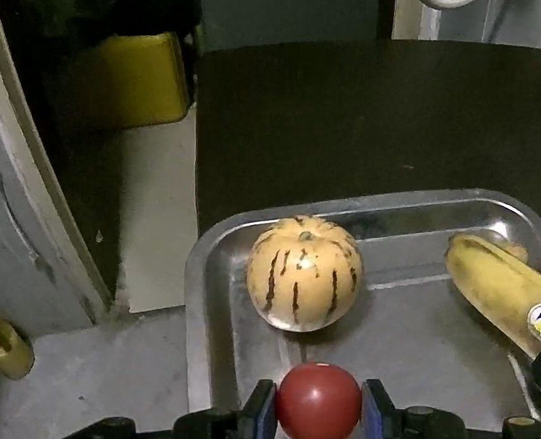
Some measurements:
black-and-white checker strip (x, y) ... Not in the image
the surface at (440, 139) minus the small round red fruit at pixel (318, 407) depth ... 198 mm
